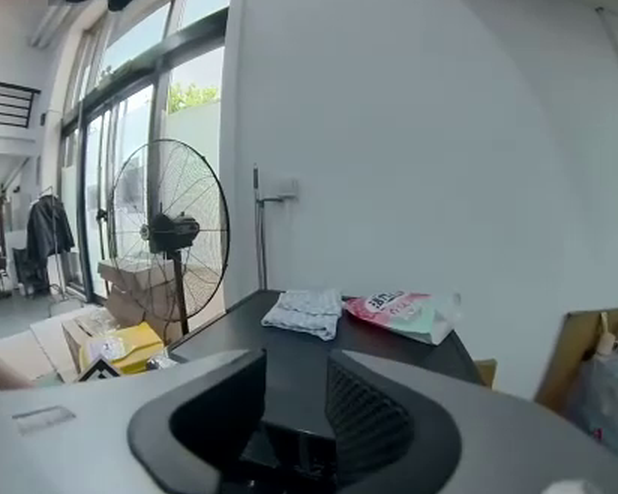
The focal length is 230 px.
depth reading for point <339, 182>: 36.5 inches
point <455, 343> camera depth: 16.1 inches
distance from camera to point <131, 230>: 68.7 inches
point <119, 167> distance from viewpoint: 67.4 inches
camera range to point <375, 171>: 34.8 inches
camera depth of point <182, 84>: 56.8 inches
depth reading for point <407, 257>: 35.5 inches
